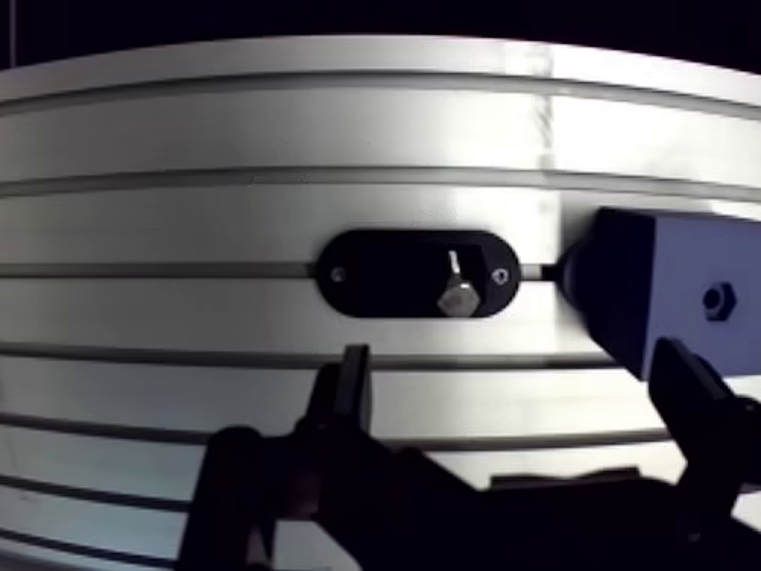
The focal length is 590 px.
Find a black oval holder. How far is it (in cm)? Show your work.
Position in the image: (416, 274)
Edges: (310, 274), (521, 274)
Apparent size = 521 - 310 = 211 px
Physical size ≈ 10.7 cm
Distance = focal length · physical size / apparent size = 590 · 10.7 / 211 = 29.9 cm
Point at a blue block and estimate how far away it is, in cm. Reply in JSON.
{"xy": [688, 289], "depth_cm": 23.9}
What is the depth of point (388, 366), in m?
0.32
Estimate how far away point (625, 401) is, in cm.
32.5
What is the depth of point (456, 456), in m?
0.33
